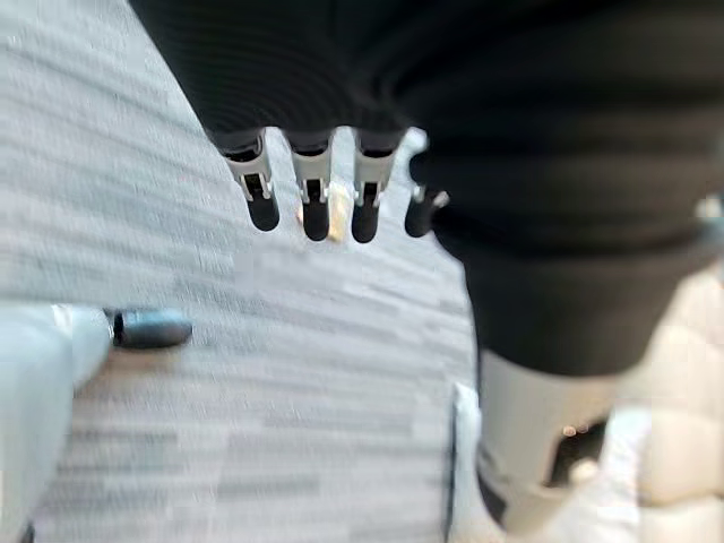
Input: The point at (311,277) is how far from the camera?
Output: The camera is 27.4 in from the point at (311,277).
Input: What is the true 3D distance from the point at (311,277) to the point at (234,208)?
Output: ~7.3 in
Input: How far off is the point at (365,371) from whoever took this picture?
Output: It's roughly 30.1 in from the lens.
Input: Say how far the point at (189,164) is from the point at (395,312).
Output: 19.5 in
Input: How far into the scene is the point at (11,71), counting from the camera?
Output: About 18.1 in.
